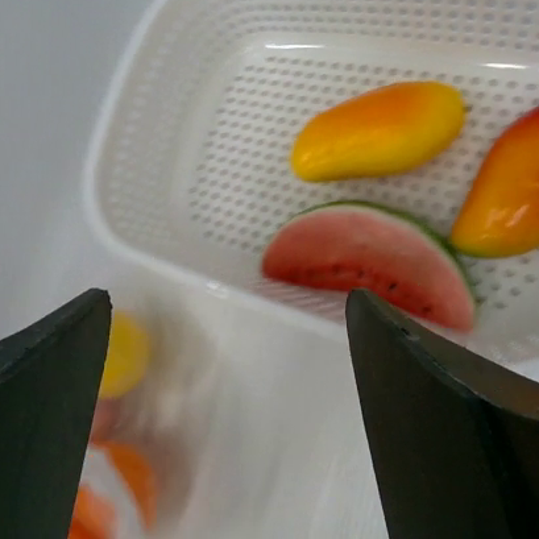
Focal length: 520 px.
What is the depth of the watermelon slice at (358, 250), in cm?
33.5
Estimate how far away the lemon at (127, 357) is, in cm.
38.0
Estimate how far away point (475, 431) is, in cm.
7.2
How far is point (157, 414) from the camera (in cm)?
41.0
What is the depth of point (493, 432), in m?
0.067
